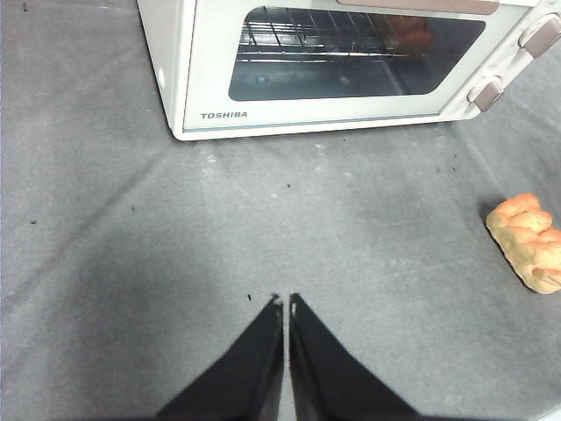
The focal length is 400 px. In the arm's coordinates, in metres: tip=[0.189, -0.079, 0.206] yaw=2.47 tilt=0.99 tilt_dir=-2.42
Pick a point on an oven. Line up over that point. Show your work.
Oven: at (223, 43)
Going straight down, the gripper lands at: (221, 396)
Gap right in the picture: about -0.033 m
Gap up in the picture: about 0.192 m
Picture right, in the arm's axes = (cos(yaw), sin(yaw)) = (cos(2.47), sin(2.47)) = (-0.783, 0.622)
Picture up, in the arm's axes = (-sin(yaw), cos(yaw)) = (-0.622, -0.783)
Move = gap right * picture right + gap up * picture up = -0.033 * (-0.783, 0.622) + 0.192 * (-0.622, -0.783) = (-0.094, -0.171) m
Target = tip + move = (0.189, -0.079) + (-0.094, -0.171) = (0.095, -0.250) m
Distance to move = sqrt((-0.094)^2 + (-0.171)^2) = 0.195 m
Lined up before the move (within 0.02 m)? 0.195 >= 0.02, so no
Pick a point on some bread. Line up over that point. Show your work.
Bread: at (519, 225)
Going straight down, the gripper lands at: (221, 396)
Gap right in the picture: about 0.286 m
Gap up in the picture: about 0.167 m
Picture right, in the arm's axes = (cos(yaw), sin(yaw)) = (cos(2.47), sin(2.47)) = (-0.783, 0.622)
Picture up, in the arm's axes = (-sin(yaw), cos(yaw)) = (-0.622, -0.783)
Move = gap right * picture right + gap up * picture up = 0.286 * (-0.783, 0.622) + 0.167 * (-0.622, -0.783) = (-0.328, 0.047) m
Target = tip + move = (0.189, -0.079) + (-0.328, 0.047) = (-0.139, -0.032) m
Distance to move = sqrt((-0.328)^2 + 0.047^2) = 0.331 m
Lined up before the move (within 0.02 m)? 0.331 >= 0.02, so no
